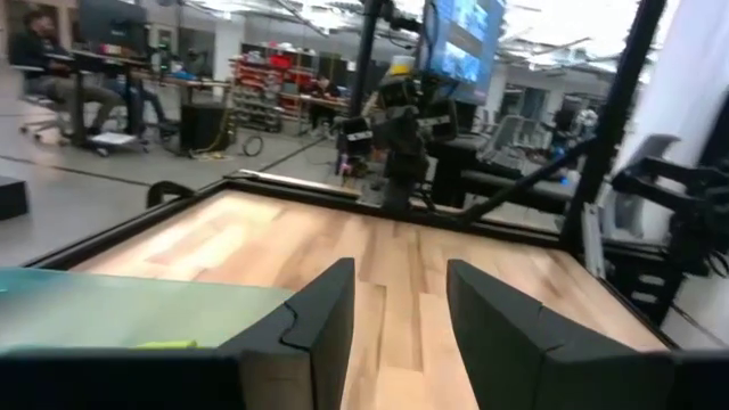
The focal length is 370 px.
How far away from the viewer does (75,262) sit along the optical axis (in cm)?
34.5

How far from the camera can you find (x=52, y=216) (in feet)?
6.35

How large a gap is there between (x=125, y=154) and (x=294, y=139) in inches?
63.23

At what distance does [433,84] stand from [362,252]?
0.916ft

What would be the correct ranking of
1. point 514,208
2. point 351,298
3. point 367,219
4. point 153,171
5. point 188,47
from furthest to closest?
point 188,47
point 153,171
point 514,208
point 367,219
point 351,298

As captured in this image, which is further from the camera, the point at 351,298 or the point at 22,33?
the point at 22,33

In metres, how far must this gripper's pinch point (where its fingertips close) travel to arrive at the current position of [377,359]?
0.21

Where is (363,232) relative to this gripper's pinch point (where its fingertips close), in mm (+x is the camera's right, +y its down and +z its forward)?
(-15, 13, 376)

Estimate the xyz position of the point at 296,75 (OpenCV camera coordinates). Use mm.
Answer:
(-770, -1439, 3987)

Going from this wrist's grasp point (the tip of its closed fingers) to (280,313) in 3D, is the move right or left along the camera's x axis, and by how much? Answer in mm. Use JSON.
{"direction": "left", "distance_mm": 27}

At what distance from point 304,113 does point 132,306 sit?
4.00m

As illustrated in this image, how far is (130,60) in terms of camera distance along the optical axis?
10.739 feet

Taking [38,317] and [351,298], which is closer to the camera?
[351,298]

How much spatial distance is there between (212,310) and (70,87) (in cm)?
388.0

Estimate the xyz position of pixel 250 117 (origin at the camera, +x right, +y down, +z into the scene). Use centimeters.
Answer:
(-130.7, -100.6, 408.5)

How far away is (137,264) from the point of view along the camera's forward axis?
0.36 meters

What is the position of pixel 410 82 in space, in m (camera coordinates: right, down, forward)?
(0.061, -0.178, 0.521)

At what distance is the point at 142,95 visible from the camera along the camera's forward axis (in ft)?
11.17

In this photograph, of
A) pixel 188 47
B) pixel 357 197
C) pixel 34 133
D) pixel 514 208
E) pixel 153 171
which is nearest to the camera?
pixel 357 197

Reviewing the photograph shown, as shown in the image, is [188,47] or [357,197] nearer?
[357,197]

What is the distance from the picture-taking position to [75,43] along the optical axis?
10.504 ft

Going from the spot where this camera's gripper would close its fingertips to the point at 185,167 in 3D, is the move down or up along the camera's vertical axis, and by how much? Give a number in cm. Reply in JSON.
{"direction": "up", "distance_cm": 33.0}

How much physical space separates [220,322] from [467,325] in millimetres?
263

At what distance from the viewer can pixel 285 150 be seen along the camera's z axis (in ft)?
11.69

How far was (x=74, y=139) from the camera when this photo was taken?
302.7 centimetres

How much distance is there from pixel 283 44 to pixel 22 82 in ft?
7.82

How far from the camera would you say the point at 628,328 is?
373mm
